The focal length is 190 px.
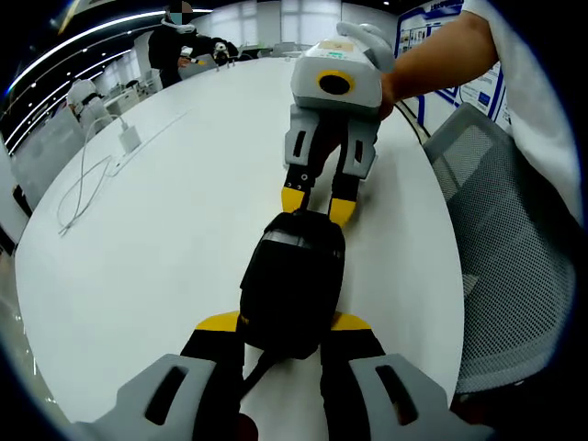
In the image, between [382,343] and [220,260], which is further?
[220,260]

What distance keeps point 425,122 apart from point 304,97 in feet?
10.014

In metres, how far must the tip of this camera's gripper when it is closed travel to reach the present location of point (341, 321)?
0.034

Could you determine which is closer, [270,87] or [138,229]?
[138,229]

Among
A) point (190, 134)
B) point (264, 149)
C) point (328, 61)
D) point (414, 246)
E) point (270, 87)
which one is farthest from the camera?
point (270, 87)

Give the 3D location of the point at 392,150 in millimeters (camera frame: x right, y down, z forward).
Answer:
(184, -130, 293)

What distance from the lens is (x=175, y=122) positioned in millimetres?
373

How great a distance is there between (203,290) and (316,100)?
7.43 inches

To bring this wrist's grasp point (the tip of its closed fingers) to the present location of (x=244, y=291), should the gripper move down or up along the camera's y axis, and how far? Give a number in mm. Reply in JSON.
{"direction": "up", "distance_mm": 31}

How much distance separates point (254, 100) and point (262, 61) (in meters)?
1.182

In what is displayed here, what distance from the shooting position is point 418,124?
218.3 cm

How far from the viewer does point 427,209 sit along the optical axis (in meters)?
0.212

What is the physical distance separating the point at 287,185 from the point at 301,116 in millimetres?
69

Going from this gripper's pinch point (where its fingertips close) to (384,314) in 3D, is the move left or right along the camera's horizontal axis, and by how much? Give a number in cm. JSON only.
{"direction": "right", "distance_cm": 7.8}

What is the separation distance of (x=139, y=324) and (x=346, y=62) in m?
0.276

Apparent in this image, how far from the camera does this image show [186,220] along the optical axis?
0.197 meters

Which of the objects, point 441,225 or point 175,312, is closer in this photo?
point 175,312

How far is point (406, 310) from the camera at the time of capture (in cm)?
13.9

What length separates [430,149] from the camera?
0.306 meters

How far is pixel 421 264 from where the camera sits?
0.545 ft

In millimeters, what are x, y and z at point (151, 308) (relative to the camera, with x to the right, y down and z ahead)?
(-130, 80, 136)

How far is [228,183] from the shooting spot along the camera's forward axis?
231 millimetres

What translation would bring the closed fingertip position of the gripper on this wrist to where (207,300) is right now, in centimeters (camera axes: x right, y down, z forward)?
(-7.4, 0.8, 3.1)

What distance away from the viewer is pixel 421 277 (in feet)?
0.516

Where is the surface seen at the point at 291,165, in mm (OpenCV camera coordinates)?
(2, -53, 172)

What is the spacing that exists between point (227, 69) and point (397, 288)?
4.573 ft

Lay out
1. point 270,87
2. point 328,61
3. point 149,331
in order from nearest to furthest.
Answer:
point 328,61
point 149,331
point 270,87
